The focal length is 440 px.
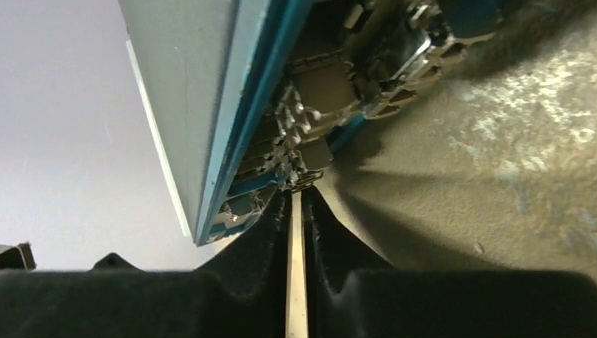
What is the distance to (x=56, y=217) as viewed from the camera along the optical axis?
2.445ft

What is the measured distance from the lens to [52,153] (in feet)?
2.423

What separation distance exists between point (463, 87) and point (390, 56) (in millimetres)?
26

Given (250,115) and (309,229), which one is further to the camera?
(309,229)

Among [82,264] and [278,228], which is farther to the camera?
[82,264]

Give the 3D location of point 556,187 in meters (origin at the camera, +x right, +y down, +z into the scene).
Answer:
(0.040, 0.003, 0.067)

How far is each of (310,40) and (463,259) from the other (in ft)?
0.206

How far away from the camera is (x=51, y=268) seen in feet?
2.447

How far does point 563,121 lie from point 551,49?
1.1cm

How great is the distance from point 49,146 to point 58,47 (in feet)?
0.560

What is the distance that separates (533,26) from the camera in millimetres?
62

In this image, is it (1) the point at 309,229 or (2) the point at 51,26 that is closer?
(1) the point at 309,229

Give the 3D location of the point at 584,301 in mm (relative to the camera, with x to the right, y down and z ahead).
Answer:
(22, 10, 33)

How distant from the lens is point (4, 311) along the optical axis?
0.033m

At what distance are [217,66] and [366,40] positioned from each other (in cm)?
2.2

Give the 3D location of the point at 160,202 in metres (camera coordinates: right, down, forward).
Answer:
(-0.251, 0.060, 0.794)

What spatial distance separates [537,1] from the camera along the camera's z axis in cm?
6.0

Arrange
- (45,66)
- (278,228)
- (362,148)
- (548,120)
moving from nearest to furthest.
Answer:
1. (548,120)
2. (278,228)
3. (362,148)
4. (45,66)

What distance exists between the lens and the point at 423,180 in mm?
101

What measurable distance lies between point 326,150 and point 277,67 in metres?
0.067

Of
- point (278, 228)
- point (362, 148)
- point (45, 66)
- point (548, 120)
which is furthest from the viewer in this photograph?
point (45, 66)

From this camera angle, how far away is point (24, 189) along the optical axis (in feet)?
2.390

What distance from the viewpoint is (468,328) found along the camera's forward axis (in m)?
0.032
